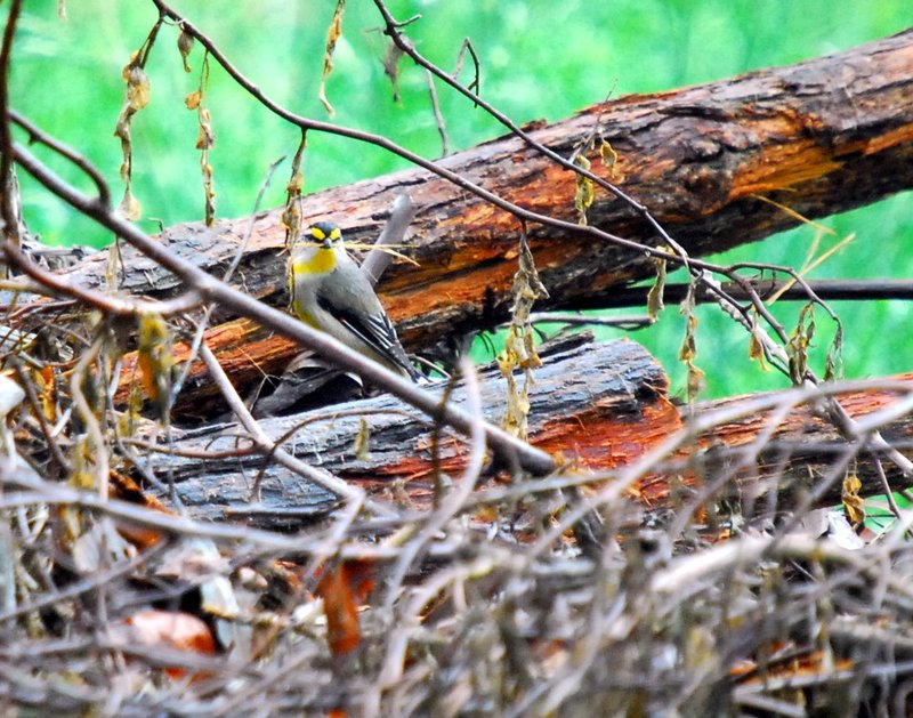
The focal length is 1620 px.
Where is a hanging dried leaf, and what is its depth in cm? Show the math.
Position in the image: (522, 340)
Opposite edges: (515, 434), (524, 231)
Size in the image = √((524 − 515)² + (434 − 231)²) = 203 px
Real size ≈ 12.6 cm
Depth = focal length × real size / size in the image = 1620 × 12.6 / 203 = 100.6 cm
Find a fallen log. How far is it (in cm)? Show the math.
Position in the image: (418, 444)
Opposite edges: (176, 490), (664, 389)
Size in the image = √((664 − 176)² + (490 − 389)²) = 498 px
Real size ≈ 34.8 cm
Depth = focal length × real size / size in the image = 1620 × 34.8 / 498 = 113.2 cm
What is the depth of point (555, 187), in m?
1.387
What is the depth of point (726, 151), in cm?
139.7
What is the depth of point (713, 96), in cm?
143.4
